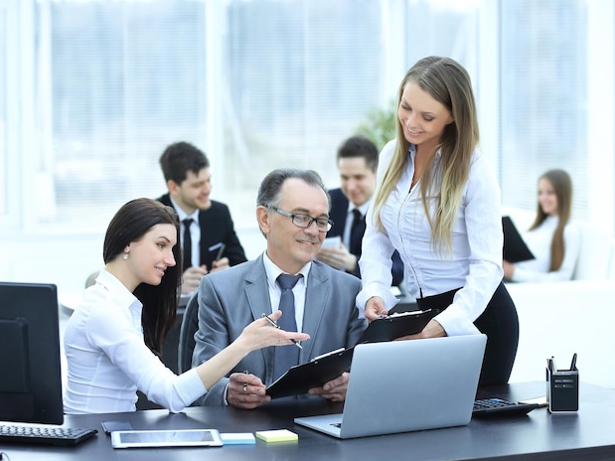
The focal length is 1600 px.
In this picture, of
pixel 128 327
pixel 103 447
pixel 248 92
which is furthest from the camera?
pixel 248 92

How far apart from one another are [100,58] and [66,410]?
28.3 ft

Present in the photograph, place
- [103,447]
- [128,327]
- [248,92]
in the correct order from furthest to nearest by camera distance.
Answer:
[248,92] → [128,327] → [103,447]

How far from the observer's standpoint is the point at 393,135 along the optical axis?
13.1 metres

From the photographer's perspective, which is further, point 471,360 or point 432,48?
point 432,48

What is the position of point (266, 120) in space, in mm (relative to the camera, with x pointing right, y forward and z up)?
(-348, 13633, 938)

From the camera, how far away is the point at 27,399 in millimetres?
3703

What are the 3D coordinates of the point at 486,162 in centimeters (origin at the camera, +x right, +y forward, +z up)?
(55, 488, 21)

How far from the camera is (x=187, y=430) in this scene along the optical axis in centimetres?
389

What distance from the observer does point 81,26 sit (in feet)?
41.9

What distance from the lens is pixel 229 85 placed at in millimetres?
13415

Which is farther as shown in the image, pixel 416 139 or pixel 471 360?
pixel 416 139

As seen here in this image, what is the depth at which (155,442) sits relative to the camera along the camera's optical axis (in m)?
3.70

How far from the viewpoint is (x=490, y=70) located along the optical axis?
12.9 meters

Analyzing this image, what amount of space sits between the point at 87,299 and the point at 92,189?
28.5ft

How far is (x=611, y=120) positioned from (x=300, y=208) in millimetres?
6035

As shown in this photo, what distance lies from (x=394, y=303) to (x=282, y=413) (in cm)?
95

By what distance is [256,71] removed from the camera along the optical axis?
44.1ft

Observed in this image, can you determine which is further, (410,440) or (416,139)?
(416,139)

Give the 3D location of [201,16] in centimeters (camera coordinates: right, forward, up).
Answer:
(-88, 1320, 177)

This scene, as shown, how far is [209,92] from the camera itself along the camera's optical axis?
13338 mm

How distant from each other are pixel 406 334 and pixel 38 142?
342 inches

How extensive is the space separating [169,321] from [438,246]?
87 centimetres
